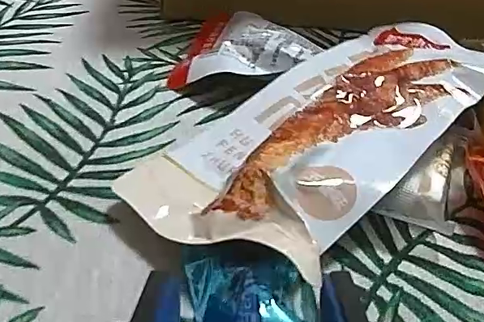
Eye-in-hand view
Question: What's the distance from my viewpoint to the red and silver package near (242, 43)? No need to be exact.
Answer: Looks like 21 centimeters.

